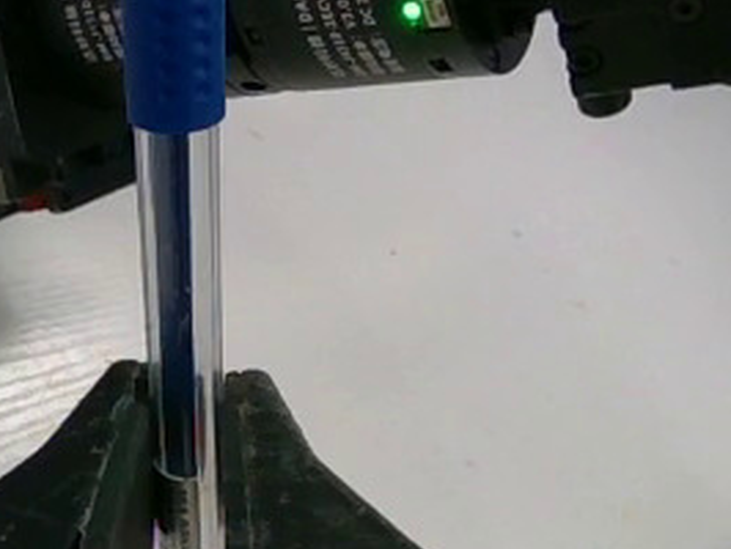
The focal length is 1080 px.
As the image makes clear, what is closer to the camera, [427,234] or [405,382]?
[405,382]

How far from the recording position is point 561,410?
0.468 meters

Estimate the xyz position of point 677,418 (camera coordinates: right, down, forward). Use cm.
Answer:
(14.2, 6.6, 51.5)

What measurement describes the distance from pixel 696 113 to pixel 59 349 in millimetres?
474

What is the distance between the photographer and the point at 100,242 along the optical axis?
1.186 ft

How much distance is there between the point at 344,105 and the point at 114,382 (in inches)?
14.11

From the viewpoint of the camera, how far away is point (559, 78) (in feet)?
1.973

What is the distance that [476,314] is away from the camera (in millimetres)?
464

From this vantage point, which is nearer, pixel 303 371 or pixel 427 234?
pixel 303 371

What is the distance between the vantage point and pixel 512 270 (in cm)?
49.5

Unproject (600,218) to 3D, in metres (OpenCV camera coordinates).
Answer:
(0.116, -0.028, 0.558)

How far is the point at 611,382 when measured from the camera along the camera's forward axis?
1.632ft

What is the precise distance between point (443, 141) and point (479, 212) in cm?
3.9

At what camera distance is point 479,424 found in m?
0.432

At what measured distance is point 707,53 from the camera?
0.179 meters

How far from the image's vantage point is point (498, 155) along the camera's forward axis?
531mm

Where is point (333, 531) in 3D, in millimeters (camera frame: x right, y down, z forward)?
(-3, 21, 88)

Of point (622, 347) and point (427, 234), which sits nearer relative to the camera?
point (427, 234)

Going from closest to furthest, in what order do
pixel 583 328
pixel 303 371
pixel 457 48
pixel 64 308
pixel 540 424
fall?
pixel 457 48
pixel 64 308
pixel 303 371
pixel 540 424
pixel 583 328

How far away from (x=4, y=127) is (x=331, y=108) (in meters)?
0.247

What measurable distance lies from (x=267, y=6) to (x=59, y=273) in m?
0.170

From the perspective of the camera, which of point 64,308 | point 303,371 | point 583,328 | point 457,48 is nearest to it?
point 457,48

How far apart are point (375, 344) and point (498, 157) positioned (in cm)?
15.1
